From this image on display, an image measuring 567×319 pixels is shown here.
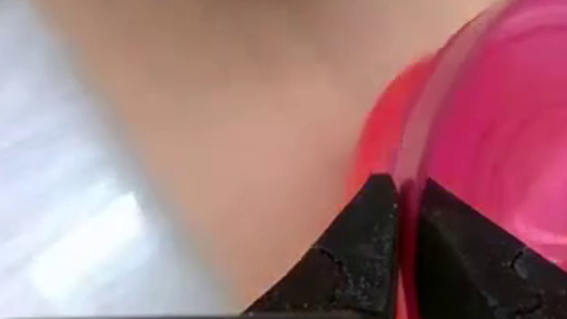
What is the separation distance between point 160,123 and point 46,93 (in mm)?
178

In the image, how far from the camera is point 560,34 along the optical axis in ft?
0.47

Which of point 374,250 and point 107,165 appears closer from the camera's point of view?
point 374,250

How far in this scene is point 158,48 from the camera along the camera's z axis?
0.23 m

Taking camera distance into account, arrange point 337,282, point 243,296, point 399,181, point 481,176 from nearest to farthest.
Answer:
point 337,282 → point 399,181 → point 481,176 → point 243,296

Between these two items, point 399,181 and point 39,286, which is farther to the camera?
point 39,286

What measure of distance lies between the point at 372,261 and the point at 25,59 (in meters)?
0.35

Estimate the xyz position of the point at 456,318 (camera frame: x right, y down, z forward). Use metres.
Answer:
(0.022, 0.020, 0.072)

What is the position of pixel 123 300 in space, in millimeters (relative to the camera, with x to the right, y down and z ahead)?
(-91, 80, 351)

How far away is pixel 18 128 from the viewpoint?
360mm

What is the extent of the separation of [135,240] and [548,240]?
0.872 feet

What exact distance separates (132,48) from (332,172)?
9.2cm

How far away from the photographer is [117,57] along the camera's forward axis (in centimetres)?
22.5

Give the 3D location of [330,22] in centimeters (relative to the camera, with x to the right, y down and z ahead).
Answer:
(2.1, -6.0, 24.6)

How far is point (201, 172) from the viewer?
0.22 meters

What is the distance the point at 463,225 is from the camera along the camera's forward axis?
0.08 meters

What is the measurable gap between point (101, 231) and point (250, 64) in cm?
17.3

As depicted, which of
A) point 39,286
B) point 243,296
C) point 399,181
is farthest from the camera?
point 39,286

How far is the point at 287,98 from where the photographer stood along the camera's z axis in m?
0.23

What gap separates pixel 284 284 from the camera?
67 millimetres

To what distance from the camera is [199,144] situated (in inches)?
8.77
